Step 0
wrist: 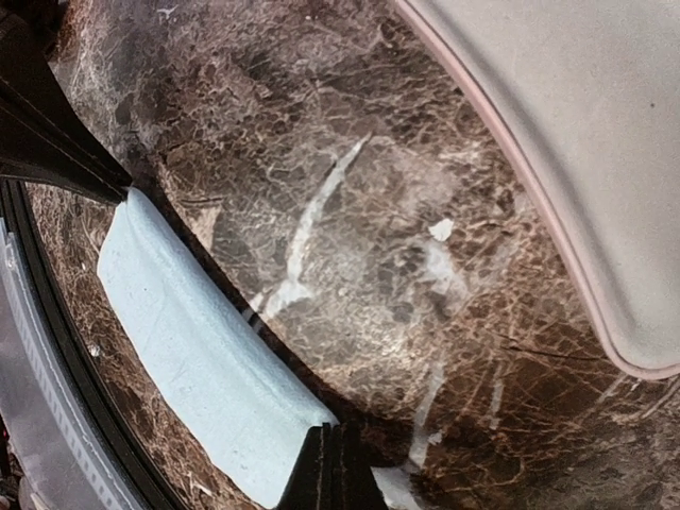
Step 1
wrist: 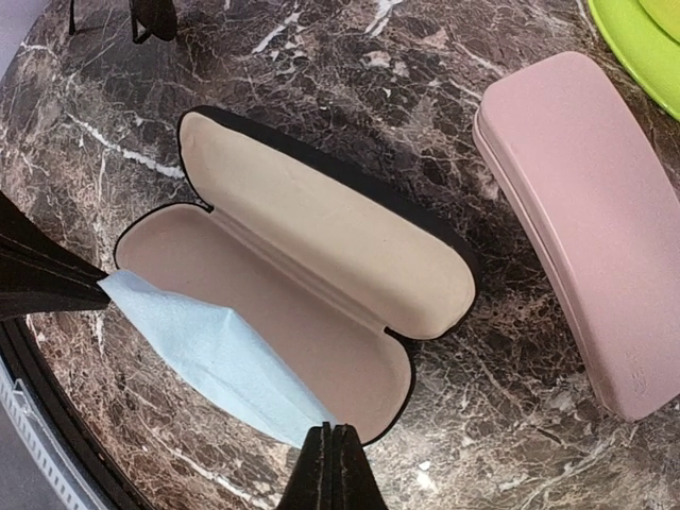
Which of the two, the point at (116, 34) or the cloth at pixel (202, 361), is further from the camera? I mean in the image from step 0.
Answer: The point at (116, 34).
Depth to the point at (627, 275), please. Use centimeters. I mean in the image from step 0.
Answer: 6.3 centimeters.
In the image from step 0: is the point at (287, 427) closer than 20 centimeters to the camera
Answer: Yes.
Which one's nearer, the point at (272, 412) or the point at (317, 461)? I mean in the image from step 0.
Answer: The point at (317, 461).
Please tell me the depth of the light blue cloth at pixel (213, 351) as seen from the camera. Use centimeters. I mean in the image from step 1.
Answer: 12.2 centimeters.
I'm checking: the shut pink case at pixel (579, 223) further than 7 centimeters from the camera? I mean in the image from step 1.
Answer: Yes.
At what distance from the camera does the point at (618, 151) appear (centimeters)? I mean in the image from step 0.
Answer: 6.2 centimeters.
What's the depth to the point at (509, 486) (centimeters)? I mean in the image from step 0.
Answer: 7.7 centimeters.
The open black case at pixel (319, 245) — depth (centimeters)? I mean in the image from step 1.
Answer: 15.9 centimeters.
